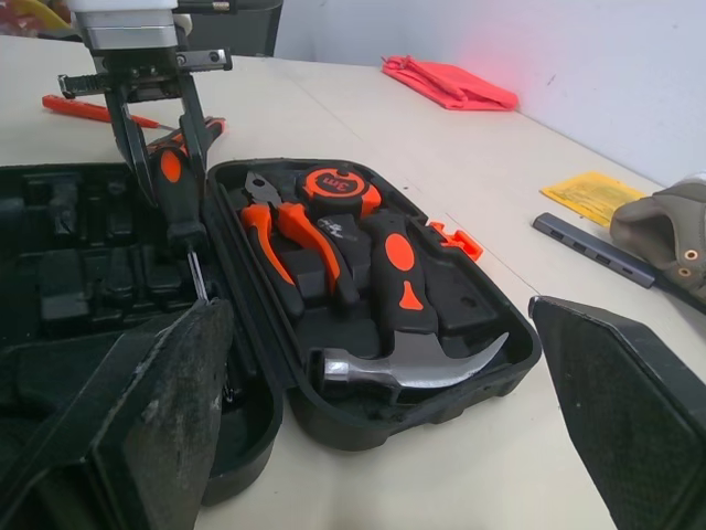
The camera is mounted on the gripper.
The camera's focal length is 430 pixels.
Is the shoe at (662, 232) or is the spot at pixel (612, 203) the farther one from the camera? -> spot at pixel (612, 203)
